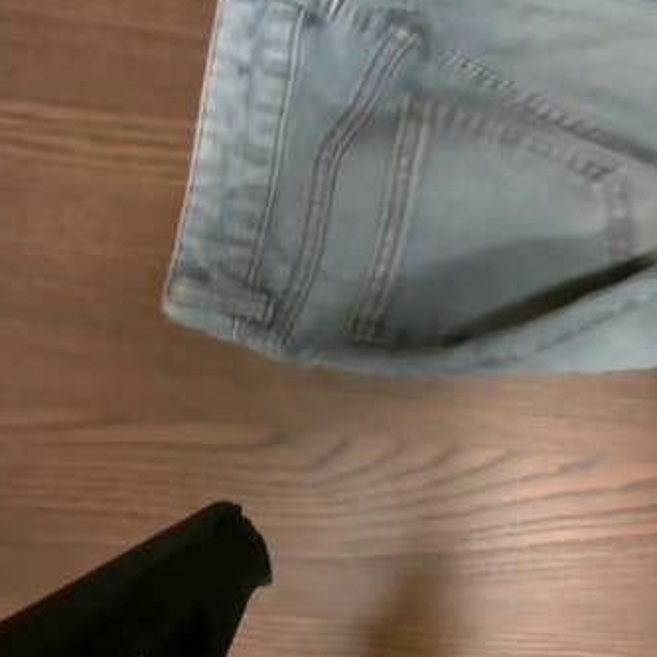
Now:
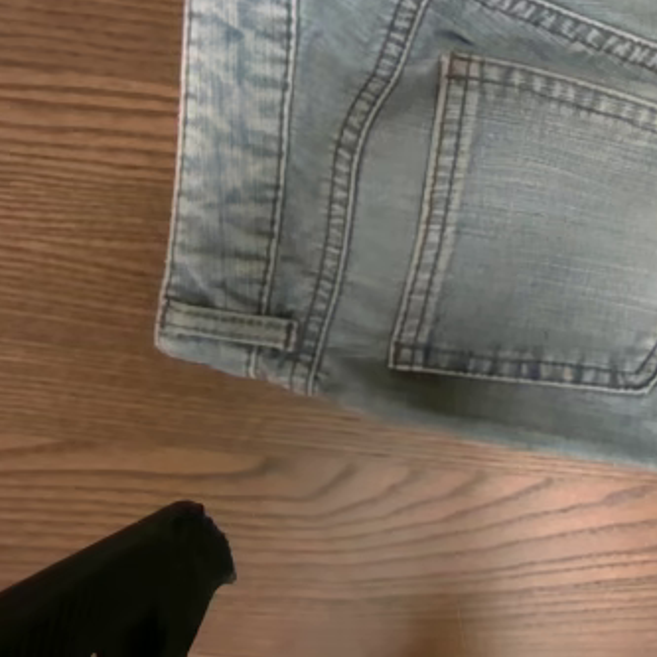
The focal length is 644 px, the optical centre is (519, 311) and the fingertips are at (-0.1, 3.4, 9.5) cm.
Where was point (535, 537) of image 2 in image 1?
[500, 503]
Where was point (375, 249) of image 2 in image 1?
[343, 244]
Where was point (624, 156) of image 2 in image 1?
[539, 182]
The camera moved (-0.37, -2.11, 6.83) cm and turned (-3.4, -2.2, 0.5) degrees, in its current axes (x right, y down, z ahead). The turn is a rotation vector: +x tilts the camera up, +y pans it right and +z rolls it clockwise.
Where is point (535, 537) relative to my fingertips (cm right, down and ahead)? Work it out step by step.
Match in image 1: (500, 503)
Lens distortion: small
With the camera's turn undone = (500, 503) rotated by (3.4, 2.2, -0.5) degrees = (526, 462)
Parallax in y = 462 - 537 = -75 px
Pixels from centre = 462 - 311 = 151 px
Depth = (focal length * move down - pixels from centre * move ahead) / parallax = (644 * (-2.11) - 151 * 6.83) / (-75) = (-1358.84 - 1031.33) / (-75) = -2390.17 / (-75) = 31.9 cm
Right of the camera = (x - centre x) * depth / focal length = (535 - 519) * 31.9 / 644 = 0.8 cm
Down from the camera = (y - centre y) * depth / focal length = (537 - 311) * 31.9 / 644 = 11.2 cm
Offset = (right, down, depth) - fingertips = (0.8, 11.2, 31.9) - (-0.1, 3.4, 9.5) = (0.9, 7.8, 22.4) cm
Would the fingertips close on that exact spot? no
